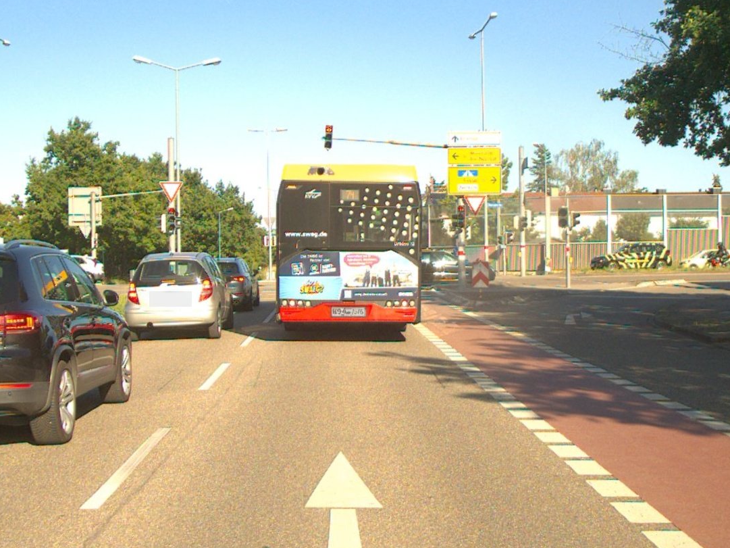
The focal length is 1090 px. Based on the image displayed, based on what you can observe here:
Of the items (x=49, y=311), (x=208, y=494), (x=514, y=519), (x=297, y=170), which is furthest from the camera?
(x=297, y=170)

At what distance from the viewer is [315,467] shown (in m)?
8.15

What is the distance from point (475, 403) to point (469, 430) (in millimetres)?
1745

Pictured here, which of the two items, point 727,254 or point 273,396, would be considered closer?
point 273,396

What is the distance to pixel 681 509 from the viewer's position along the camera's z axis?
6836mm

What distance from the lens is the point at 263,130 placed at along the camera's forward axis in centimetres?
6581

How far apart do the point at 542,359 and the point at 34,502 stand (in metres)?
10.5

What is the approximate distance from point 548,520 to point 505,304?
26.6m

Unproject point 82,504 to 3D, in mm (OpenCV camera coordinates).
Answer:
(-1791, 1391, 6927)

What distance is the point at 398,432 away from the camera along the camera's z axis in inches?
382

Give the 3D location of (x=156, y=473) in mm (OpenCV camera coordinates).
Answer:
(-1500, 1366, 7860)

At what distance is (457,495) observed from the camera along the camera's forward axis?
7256 millimetres

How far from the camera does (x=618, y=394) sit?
40.8 feet

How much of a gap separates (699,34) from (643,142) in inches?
190

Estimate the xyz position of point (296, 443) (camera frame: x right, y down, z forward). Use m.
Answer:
(-0.57, 1.34, 9.06)

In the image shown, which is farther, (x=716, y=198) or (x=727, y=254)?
(x=716, y=198)

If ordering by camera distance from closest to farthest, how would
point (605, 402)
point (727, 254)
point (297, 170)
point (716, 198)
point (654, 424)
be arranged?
point (654, 424) < point (605, 402) < point (297, 170) < point (727, 254) < point (716, 198)

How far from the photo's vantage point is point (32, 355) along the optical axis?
8.49 metres

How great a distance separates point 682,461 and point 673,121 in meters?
16.0

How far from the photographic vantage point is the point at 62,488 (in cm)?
750

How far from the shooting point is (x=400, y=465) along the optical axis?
324 inches

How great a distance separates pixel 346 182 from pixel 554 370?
5.58m

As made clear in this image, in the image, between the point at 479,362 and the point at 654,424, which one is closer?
the point at 654,424
